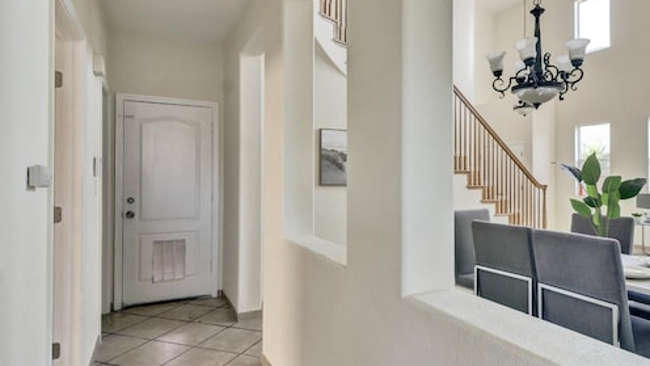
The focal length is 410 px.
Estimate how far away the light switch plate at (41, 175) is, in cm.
146.8
